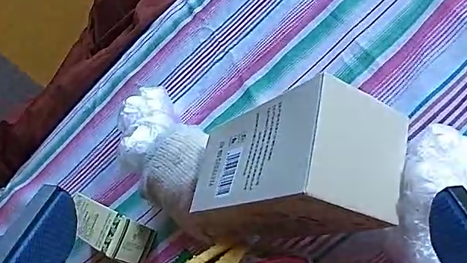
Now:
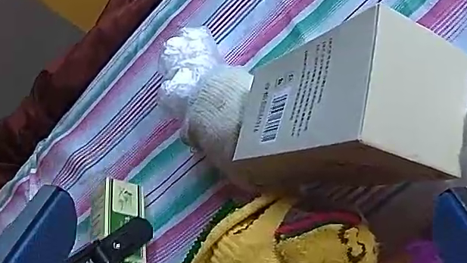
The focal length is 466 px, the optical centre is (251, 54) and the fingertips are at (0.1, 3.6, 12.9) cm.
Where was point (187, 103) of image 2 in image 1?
[145, 159]
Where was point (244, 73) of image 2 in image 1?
[199, 132]
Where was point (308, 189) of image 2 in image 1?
[258, 239]
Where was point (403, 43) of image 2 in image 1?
[345, 109]
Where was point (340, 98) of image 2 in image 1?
[288, 157]
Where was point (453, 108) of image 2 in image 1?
[391, 165]
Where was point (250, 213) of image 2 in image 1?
[206, 259]
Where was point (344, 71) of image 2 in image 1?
[291, 134]
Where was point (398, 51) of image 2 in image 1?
[340, 116]
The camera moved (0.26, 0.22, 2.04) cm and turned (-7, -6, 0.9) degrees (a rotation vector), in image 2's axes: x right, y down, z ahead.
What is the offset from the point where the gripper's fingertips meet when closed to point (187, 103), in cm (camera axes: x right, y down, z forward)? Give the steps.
Same point in image 1: (145, 159)
Lens distortion: too large to triangulate
Depth by eye: about 28.8 cm
Right of the camera = (x - centre x) * depth / focal length = (187 - 251) * 28.8 / 466 = -4.0 cm
Down from the camera = (y - centre y) * depth / focal length = (103 - 54) * 28.8 / 466 = 3.0 cm
From the fingertips = (right, down, depth) - fingertips = (-4.0, 3.0, 28.8) - (0.1, 3.6, 12.9) = (-4.1, -0.6, 15.9) cm
Would closing now pinch that exact spot? no
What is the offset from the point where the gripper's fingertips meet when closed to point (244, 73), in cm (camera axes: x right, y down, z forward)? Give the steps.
Same point in image 1: (199, 132)
Lens distortion: small
With the camera's turn undone = (199, 132) rotated by (7, 6, -0.9) degrees = (249, 74)
Disparity in x = 249 - 244 = 5 px, too small to triangulate
Depth by eye: about 27.0 cm
Right of the camera = (x - centre x) * depth / focal length = (244 - 251) * 27.0 / 466 = -0.4 cm
Down from the camera = (y - centre y) * depth / focal length = (73 - 54) * 27.0 / 466 = 1.1 cm
From the fingertips = (right, down, depth) - fingertips = (-0.4, 1.1, 27.0) - (0.1, 3.6, 12.9) = (-0.5, -2.5, 14.1) cm
Would closing now pinch that exact spot? no
